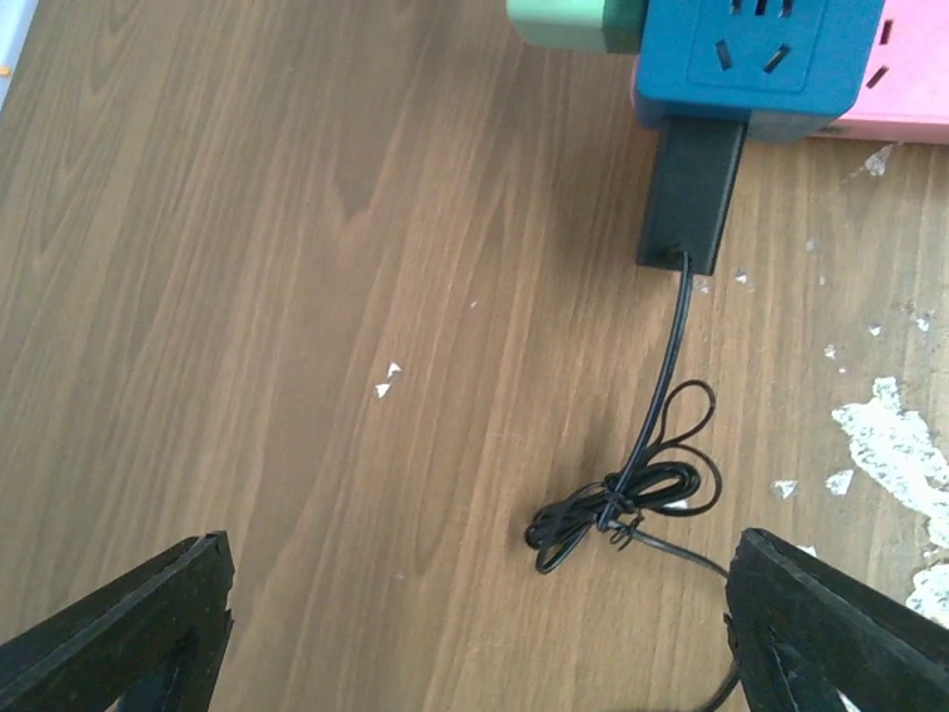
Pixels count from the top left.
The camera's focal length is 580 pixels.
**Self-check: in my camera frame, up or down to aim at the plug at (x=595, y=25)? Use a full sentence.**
To point straight at the plug at (x=595, y=25), the robot's hand shifts in its camera picture up.

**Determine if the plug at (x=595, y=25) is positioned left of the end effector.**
No.

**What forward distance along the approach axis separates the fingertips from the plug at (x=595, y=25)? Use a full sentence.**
The remaining forward travel before the fingers are even with the plug at (x=595, y=25) is 5.4 inches.

